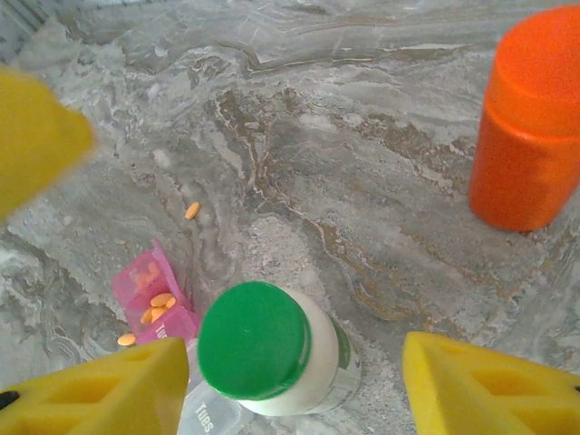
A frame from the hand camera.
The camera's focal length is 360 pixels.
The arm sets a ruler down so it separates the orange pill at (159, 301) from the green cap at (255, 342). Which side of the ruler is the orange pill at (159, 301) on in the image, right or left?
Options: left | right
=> left
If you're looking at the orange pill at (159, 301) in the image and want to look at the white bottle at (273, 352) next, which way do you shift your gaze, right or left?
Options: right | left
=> right
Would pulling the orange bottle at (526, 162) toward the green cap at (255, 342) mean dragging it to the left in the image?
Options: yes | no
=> yes
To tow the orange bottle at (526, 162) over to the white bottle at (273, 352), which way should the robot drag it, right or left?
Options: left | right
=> left
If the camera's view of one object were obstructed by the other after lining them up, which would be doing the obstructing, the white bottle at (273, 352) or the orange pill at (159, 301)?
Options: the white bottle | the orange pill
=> the white bottle
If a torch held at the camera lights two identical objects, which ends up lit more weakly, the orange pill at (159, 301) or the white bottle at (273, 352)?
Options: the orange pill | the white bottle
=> the orange pill
